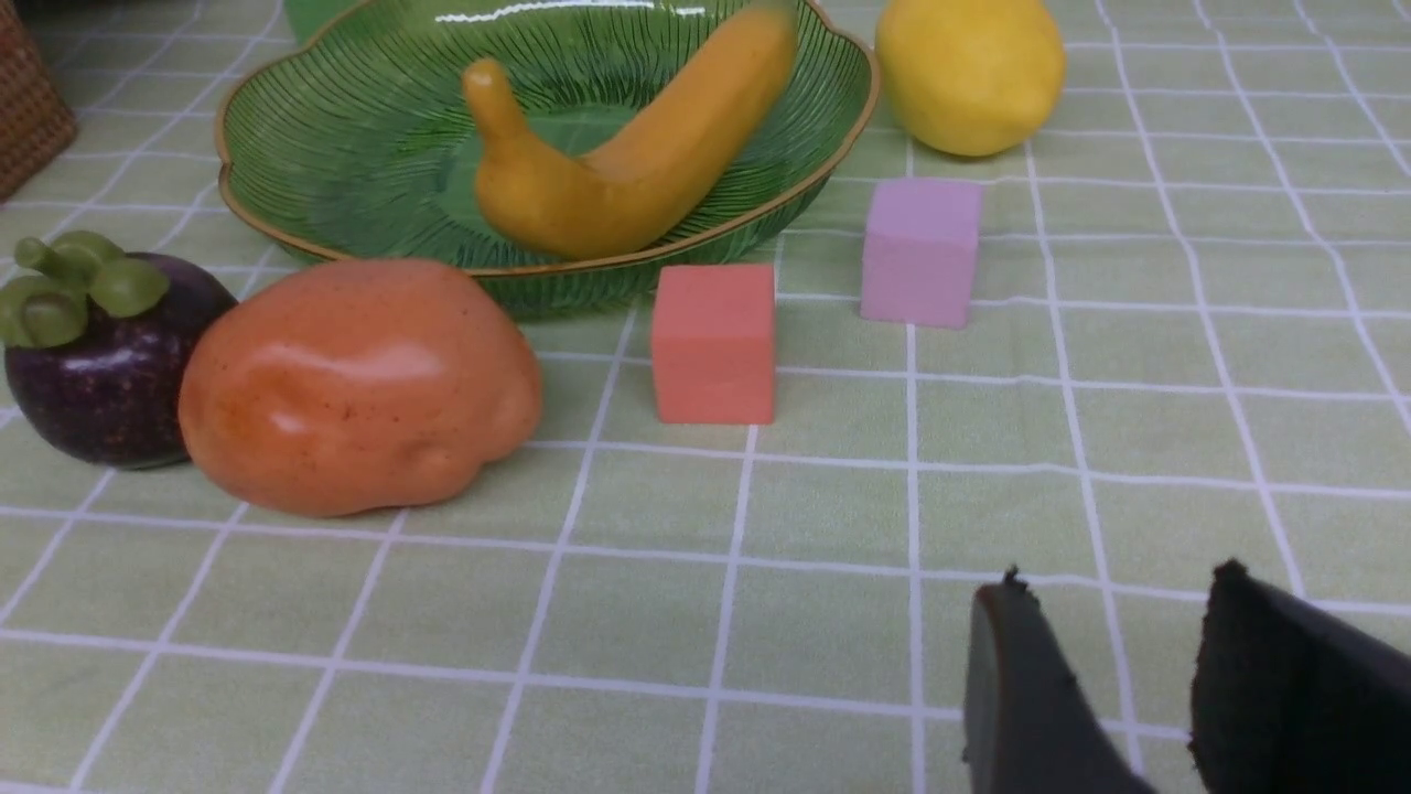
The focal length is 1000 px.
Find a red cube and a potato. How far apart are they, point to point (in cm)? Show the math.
Red cube: at (713, 341), depth ≈ 27.9 cm
Potato: at (358, 385), depth ≈ 25.4 cm
Gap in the image plane ≈ 9.0 cm
Depth gap = 27.9 - 25.4 = 2.5 cm
Total distance = √(gap in the image plane² + depth gap²) = √(9.0² + 2.5²) = 9.3 cm
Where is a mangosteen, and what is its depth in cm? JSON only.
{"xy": [104, 364], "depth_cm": 27.8}
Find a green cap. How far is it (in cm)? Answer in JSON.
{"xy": [77, 280], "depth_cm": 27.6}
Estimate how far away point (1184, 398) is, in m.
0.299
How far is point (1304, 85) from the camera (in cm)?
43.1
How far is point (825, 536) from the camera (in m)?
0.270
